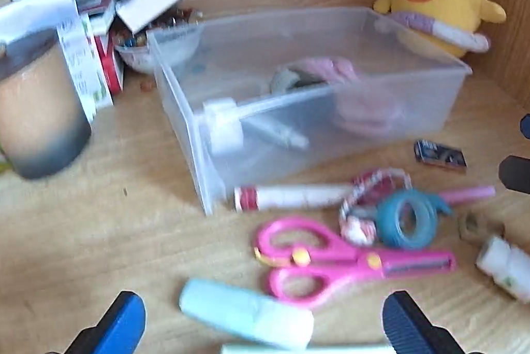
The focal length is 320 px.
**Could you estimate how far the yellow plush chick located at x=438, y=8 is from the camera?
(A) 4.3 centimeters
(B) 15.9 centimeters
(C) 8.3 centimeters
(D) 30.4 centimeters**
(D)

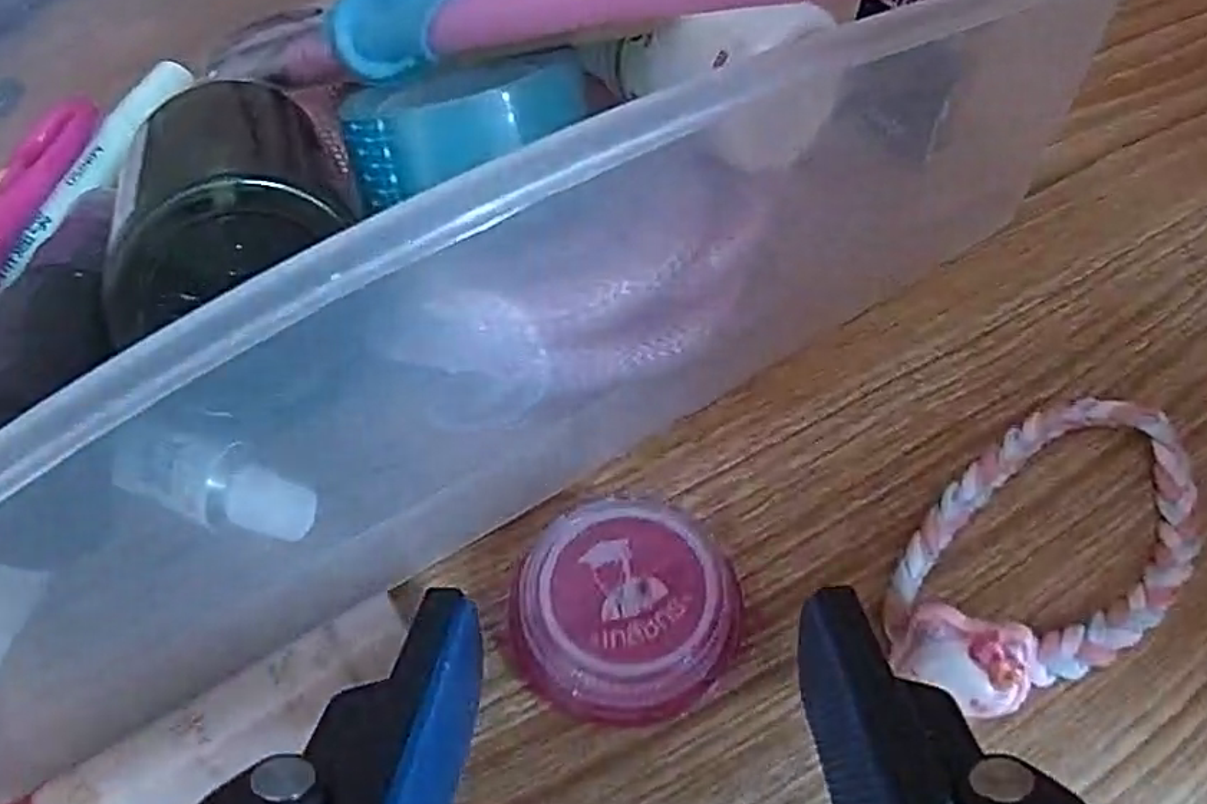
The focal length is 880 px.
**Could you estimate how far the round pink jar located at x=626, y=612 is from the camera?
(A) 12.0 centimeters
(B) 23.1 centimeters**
(A)

